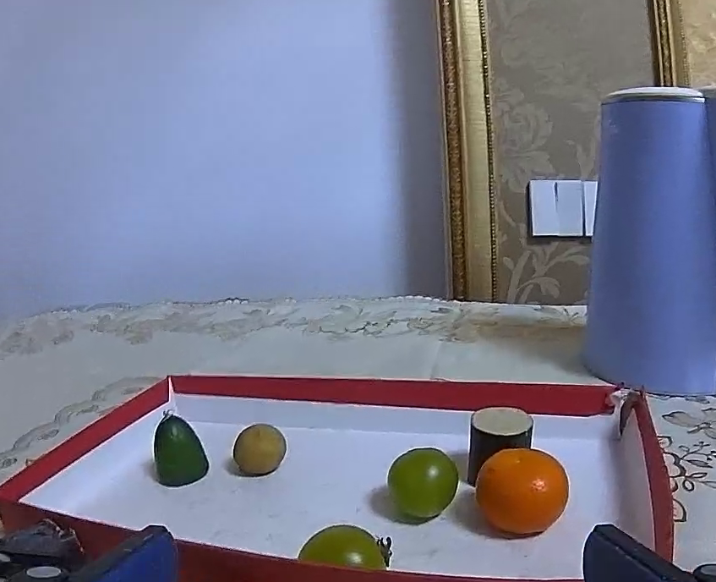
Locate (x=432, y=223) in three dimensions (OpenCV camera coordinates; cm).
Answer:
(12.8, -11.8, 109.2)

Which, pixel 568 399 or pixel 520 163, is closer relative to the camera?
pixel 568 399

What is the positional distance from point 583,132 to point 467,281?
0.311 m

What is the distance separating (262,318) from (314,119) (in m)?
0.469

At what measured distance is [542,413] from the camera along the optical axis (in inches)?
14.53

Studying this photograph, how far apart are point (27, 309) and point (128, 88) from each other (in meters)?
0.490

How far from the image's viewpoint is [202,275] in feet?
3.738

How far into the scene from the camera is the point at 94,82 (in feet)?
3.600

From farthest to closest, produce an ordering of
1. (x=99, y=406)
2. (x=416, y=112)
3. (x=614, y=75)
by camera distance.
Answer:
(x=416, y=112) → (x=614, y=75) → (x=99, y=406)

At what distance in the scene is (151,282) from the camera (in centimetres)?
115.1

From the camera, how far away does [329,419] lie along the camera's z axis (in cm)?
40.6

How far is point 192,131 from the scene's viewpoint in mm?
1099

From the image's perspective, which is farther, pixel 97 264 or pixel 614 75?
pixel 97 264

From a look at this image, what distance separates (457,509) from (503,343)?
301 mm

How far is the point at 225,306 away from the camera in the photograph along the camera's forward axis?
825mm

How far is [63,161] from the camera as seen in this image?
112.8 centimetres

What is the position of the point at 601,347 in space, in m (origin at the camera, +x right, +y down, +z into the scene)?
(0.194, 0.041, 0.479)

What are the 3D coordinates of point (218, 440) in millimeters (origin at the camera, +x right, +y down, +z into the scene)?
(-93, 97, 403)

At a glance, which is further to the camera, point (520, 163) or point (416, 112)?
point (416, 112)

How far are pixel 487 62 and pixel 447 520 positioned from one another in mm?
829

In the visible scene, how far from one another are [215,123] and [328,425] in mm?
825

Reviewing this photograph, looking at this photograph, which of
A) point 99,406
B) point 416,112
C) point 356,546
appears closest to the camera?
point 356,546

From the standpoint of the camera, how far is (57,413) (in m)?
0.481
